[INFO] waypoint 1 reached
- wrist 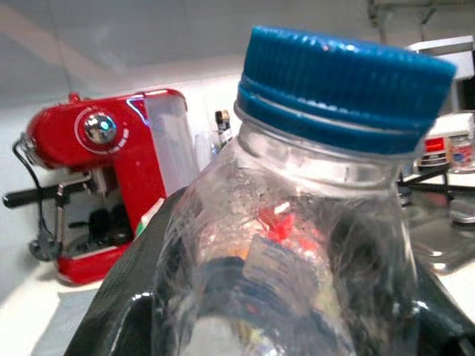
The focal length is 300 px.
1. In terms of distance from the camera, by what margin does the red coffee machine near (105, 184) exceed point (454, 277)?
22.7 cm
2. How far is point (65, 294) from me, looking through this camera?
45.3 cm
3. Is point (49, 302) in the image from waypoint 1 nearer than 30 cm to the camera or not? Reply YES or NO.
NO
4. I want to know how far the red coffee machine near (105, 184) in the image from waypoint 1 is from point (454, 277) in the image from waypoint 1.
52.3 cm
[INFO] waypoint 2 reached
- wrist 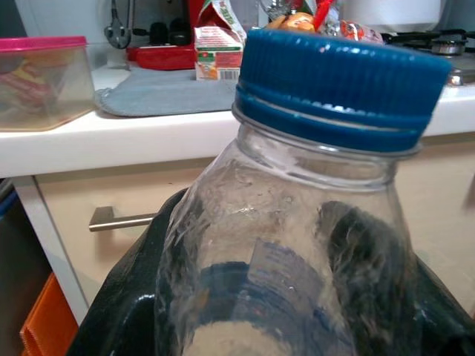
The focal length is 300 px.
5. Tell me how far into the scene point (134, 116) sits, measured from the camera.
27.3 cm
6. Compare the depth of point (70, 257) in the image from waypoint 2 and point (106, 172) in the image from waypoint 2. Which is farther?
Point (70, 257) in the image from waypoint 2
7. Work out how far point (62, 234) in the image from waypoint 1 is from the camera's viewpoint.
49.8 cm
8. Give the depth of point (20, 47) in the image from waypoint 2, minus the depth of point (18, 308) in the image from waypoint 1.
-22.6 cm
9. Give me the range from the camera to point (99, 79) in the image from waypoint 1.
67.3 cm
